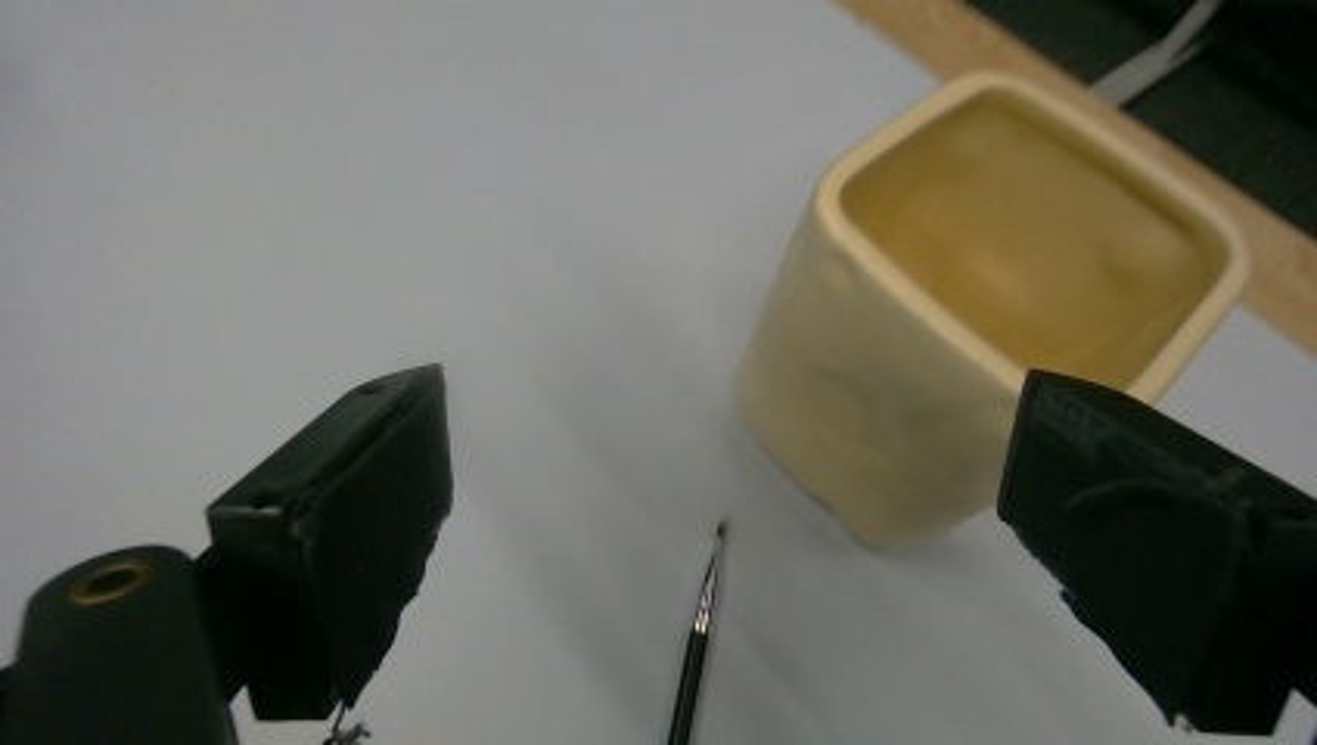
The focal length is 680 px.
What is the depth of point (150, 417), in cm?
22.4
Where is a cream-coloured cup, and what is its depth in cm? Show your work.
Location: (1004, 252)
Endpoints: (796, 479), (1126, 150)
Size in the image = √((1126 − 796)² + (479 − 150)²) = 466 px
True size ≈ 12.7 cm
Distance from the camera = focal length × true size / size in the image = 680 × 12.7 / 466 = 18.5 cm
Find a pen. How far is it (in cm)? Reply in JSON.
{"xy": [694, 665], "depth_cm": 20.5}
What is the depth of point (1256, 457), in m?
0.257
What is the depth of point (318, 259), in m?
0.258
